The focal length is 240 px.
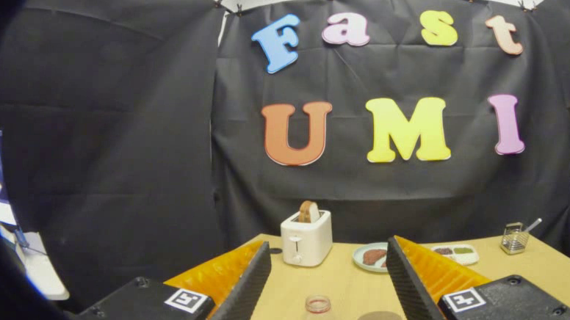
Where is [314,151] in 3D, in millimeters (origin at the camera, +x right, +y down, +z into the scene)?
(111, -37, 925)

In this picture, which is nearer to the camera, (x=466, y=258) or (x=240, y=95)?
(x=466, y=258)

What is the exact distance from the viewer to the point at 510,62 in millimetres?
597

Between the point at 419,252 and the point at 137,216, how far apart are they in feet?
3.292

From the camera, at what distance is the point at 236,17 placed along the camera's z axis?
1135 mm

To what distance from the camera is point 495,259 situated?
0.429 meters

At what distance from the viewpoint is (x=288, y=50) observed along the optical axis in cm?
101.3

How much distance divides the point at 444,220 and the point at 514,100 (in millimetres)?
648

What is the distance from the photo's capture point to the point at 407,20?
2.642ft

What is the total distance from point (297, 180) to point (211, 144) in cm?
46.1

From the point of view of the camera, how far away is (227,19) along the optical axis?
113.2cm

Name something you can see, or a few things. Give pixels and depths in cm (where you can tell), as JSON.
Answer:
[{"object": "white toaster", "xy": [306, 237], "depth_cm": 62.5}, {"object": "plate", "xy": [358, 260], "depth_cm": 60.1}, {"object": "wire holder", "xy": [513, 237]}, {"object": "small tray", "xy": [458, 253], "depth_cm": 52.7}]

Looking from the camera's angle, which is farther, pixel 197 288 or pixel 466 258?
pixel 466 258

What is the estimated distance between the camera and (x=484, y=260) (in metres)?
0.448

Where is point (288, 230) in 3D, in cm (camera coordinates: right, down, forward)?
(0.4, 22.2, 64.3)

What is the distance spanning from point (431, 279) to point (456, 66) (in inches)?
40.54

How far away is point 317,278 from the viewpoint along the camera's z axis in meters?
0.552

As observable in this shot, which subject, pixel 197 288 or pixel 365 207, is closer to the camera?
pixel 197 288
